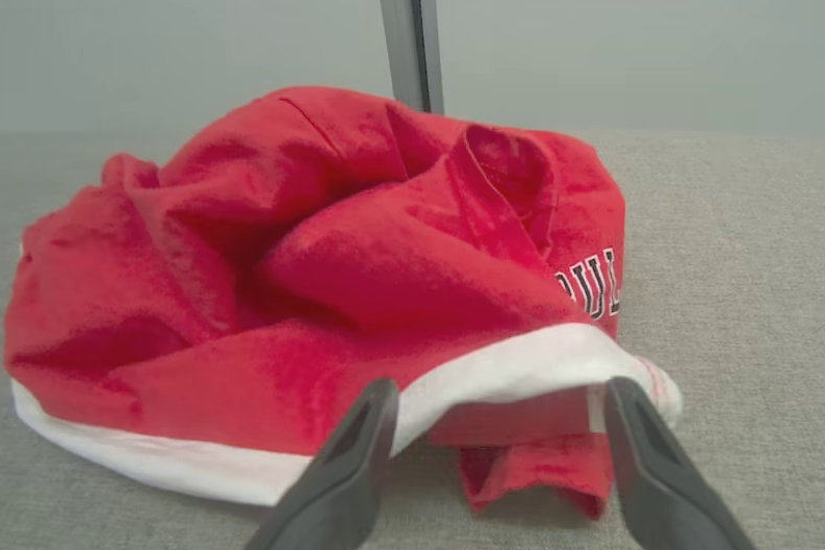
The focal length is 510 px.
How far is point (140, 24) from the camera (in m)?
0.648
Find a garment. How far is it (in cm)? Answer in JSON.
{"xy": [346, 264], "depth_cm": 15.0}
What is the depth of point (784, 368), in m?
0.197
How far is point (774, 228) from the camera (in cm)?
27.0
